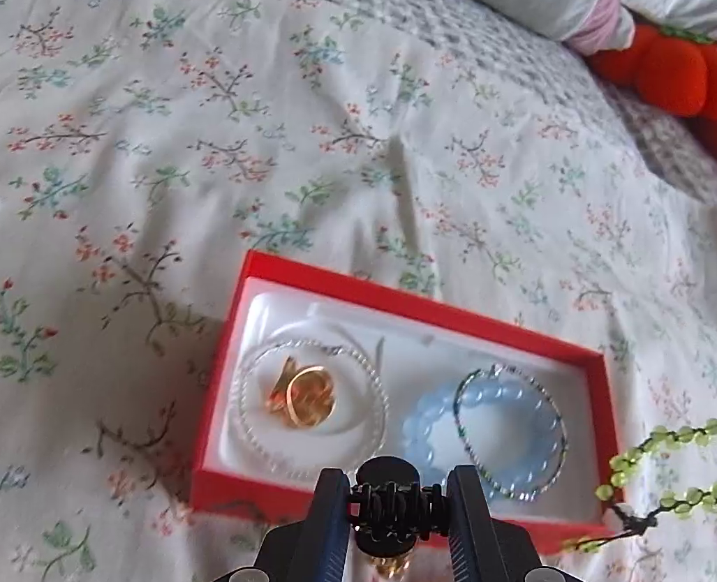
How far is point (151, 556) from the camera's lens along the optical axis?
0.552 feet

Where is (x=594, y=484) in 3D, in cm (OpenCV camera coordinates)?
(10.9, 8.9, 20.8)

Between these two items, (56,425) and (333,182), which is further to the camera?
(333,182)

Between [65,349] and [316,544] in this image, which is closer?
[316,544]

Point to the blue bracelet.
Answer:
(438,438)

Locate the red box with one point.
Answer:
(609, 423)

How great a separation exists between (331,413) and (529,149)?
34.7 centimetres

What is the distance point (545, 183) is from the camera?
44.8 centimetres

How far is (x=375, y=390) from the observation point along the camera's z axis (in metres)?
0.21

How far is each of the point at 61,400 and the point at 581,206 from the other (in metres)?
0.45

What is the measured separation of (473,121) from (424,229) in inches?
6.35

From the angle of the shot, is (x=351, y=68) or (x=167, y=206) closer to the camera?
(x=167, y=206)

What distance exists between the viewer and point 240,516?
0.19 metres

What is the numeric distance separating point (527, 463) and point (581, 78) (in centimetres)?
61.9

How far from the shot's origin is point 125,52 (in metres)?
0.35

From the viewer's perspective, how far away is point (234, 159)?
31.9cm

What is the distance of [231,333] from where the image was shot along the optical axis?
0.18m

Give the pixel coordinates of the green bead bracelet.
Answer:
[692, 466]

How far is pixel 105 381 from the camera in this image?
7.84 inches

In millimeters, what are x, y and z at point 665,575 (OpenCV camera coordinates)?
(191, 176, 242)
